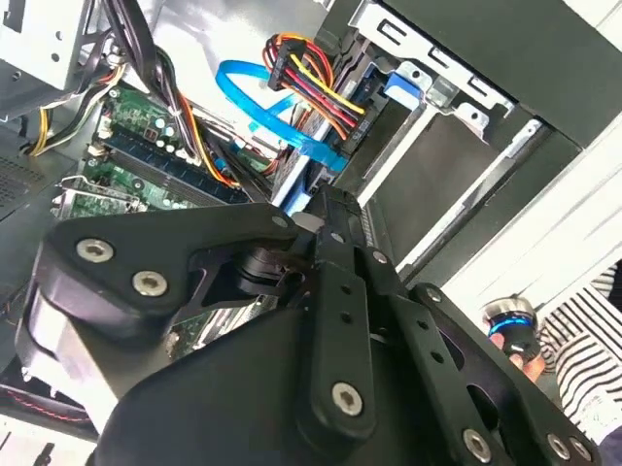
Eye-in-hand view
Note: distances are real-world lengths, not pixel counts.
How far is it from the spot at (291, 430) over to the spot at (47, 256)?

roughly 51 mm

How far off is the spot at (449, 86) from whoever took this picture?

roughly 177 mm

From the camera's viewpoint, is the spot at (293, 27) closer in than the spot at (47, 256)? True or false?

false

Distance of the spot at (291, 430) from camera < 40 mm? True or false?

false

